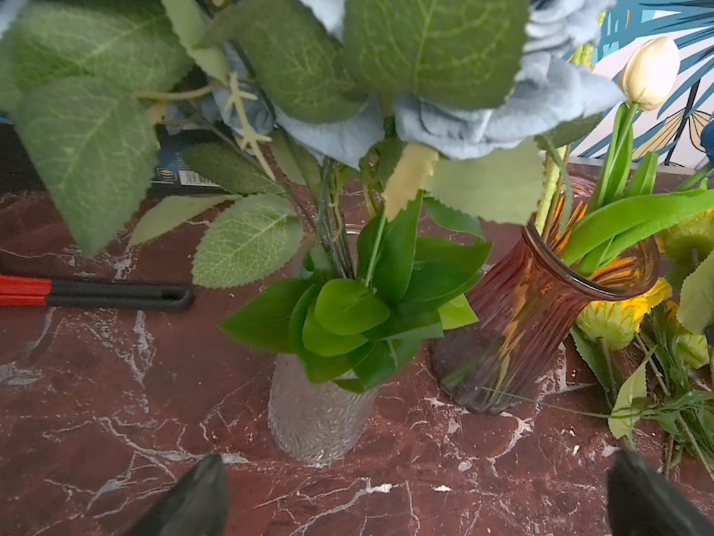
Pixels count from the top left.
estimated width of the white tulip at pixel (648, 78) (cm) = 3
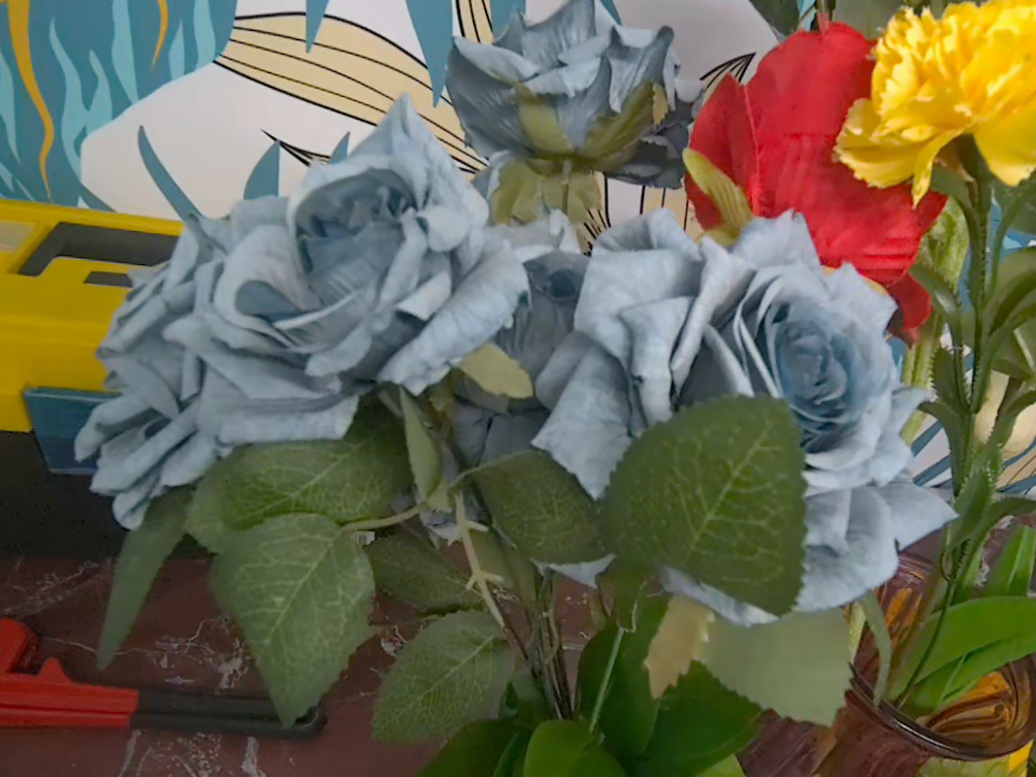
estimated width of the leaf at pixel (290, 576) (cm) = 3
